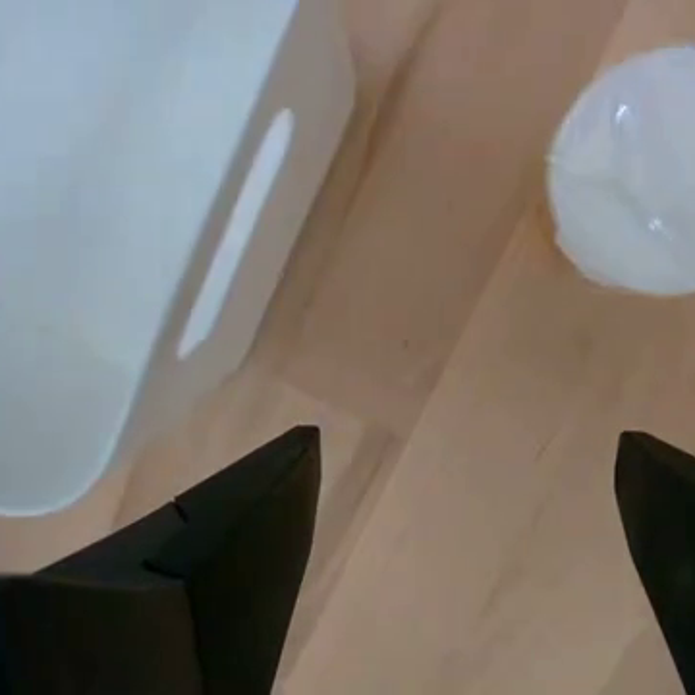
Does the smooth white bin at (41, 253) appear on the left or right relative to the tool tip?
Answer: left
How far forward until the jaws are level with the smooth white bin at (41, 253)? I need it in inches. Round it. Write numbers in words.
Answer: four inches
